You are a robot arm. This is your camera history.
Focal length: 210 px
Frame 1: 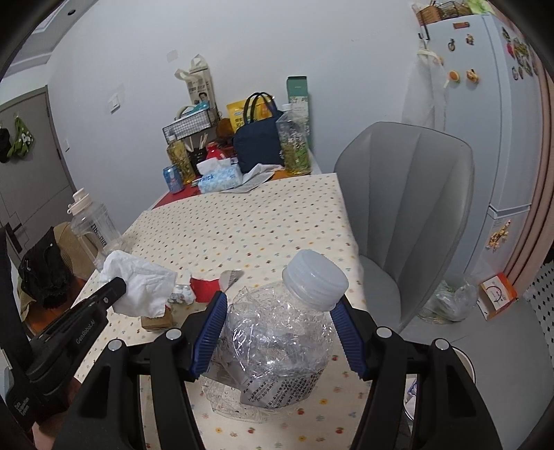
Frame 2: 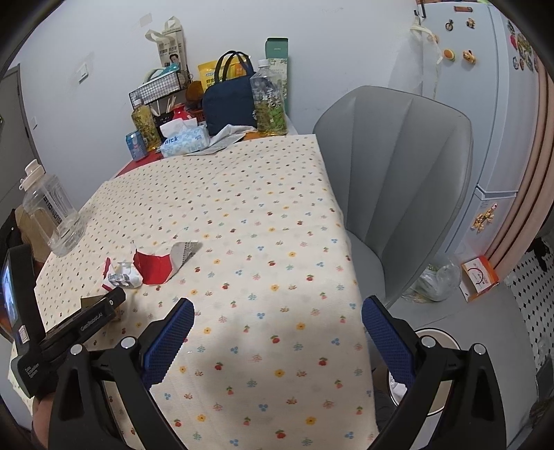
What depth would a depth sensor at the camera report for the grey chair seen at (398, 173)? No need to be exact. About 46 cm.
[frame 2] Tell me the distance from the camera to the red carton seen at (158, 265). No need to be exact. About 25 cm.
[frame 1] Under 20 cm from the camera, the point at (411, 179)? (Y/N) N.
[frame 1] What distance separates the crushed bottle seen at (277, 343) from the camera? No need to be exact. About 11 cm.
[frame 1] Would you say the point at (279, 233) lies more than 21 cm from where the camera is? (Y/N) Y.
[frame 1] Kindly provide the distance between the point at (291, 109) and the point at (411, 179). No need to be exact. About 41 cm.
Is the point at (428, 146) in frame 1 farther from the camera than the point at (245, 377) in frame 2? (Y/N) Y.
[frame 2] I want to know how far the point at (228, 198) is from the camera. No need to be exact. About 34 cm.
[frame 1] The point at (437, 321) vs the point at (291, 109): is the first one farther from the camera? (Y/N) Y.
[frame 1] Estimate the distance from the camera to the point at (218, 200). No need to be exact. About 61 cm.
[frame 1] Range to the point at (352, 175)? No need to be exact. About 64 cm.
